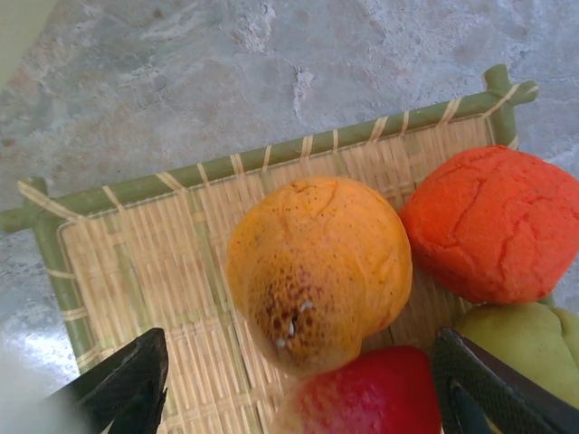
[request] If the two objects were slid sideways until they lined up along the camera's line of sight, which would be blocked from view, the red fruit located at x=362, y=402 or the yellow-orange fruit located at x=317, y=271?
[reply] the red fruit
[request] With the camera held level facing south, which way from centre lies the green fruit located at x=520, y=348, west or east?
[reply] west
[request] Suppose the lens is sharp at the distance of the yellow-orange fruit located at x=317, y=271. Is the red fruit located at x=362, y=402 blurry from being in front of the focus or behind the focus?
[reply] behind the focus
[request] Which is nearer to bumping into the bottom border of the picture: the orange-red fruit located at x=493, y=226 or the green fruit located at x=520, y=348?
[reply] the green fruit
[request] If the green fruit located at x=520, y=348 is the target, is a rightward correction in the camera view the wrong move?
[reply] no
[request] For a loop over y counting up from 0 in top-left-origin pixel coordinates, which is reached first, the red fruit located at x=362, y=402 or the orange-red fruit located at x=493, y=226?
[reply] the orange-red fruit
